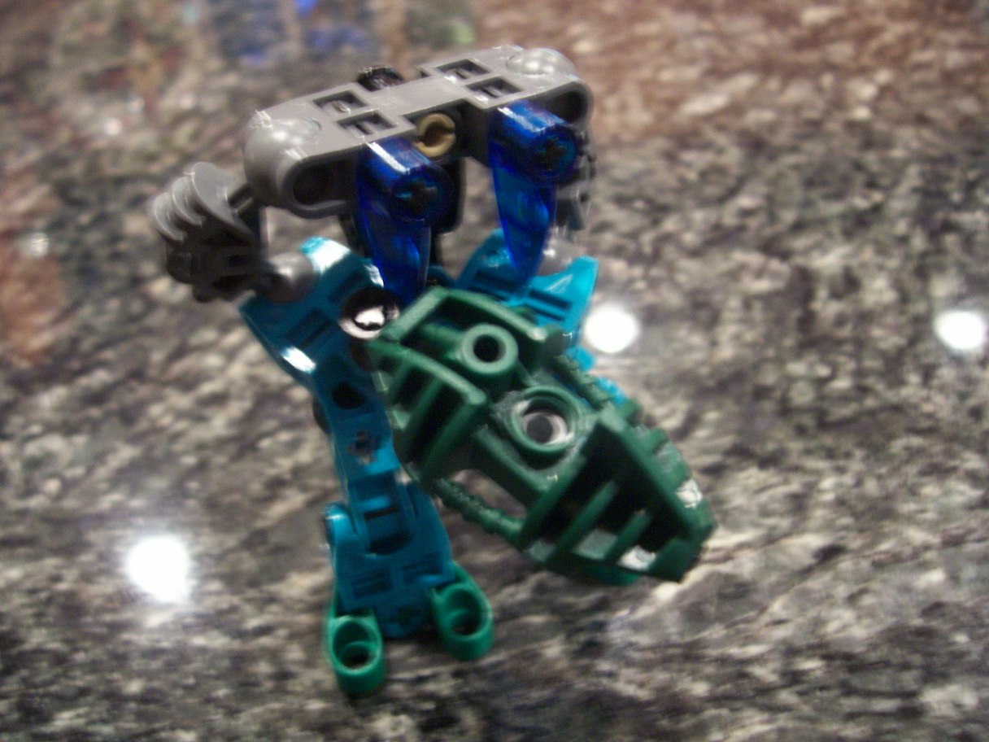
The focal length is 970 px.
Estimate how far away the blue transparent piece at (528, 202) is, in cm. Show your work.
Edge pixels: (566, 122), (517, 273)
True size ≈ 2.0 cm
Size in the image = √((566 - 517)² + (273 - 122)²) = 159 px
Distance from the camera = focal length · true size / size in the image = 970 · 2.0 / 159 = 12.2 cm
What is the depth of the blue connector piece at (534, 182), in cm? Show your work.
Edge pixels: (570, 125), (520, 279)
True size ≈ 2.0 cm
Size in the image = √((570 - 520)² + (279 - 125)²) = 162 px
Distance from the camera = focal length · true size / size in the image = 970 · 2.0 / 162 = 12.0 cm
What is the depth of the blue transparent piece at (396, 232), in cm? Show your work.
Edge pixels: (422, 154), (384, 288)
True size ≈ 1.7 cm
Size in the image = √((422 - 384)² + (288 - 154)²) = 139 px
Distance from the camera = focal length · true size / size in the image = 970 · 1.7 / 139 = 11.9 cm
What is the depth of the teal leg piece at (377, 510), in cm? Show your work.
Edge pixels: (301, 248), (425, 621)
True size ≈ 5.2 cm
Size in the image = √((425 - 301)² + (621 - 248)²) = 393 px
Distance from the camera = focal length · true size / size in the image = 970 · 5.2 / 393 = 12.8 cm
